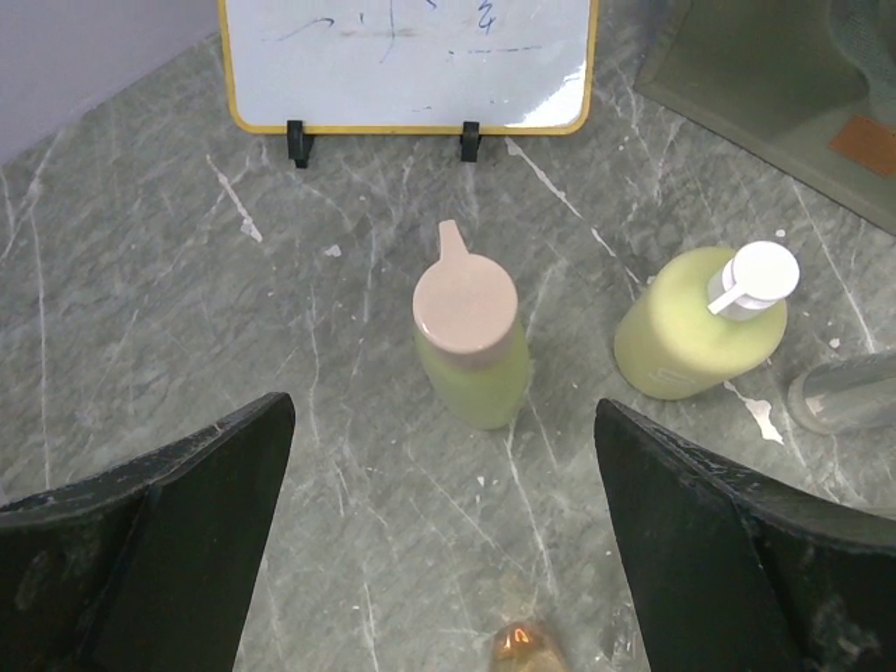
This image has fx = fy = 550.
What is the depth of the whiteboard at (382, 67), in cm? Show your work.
Actual size ≈ 29.8 cm
Edge pixels: (226, 67), (591, 67)
Size in pixels = 591 - 226 = 365 px
Depth = focal length * actual size / size in pixels = 550 * 29.8 / 365 = 44.9 cm
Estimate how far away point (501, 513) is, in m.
0.397
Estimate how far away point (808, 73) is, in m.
0.390
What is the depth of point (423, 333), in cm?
25.0
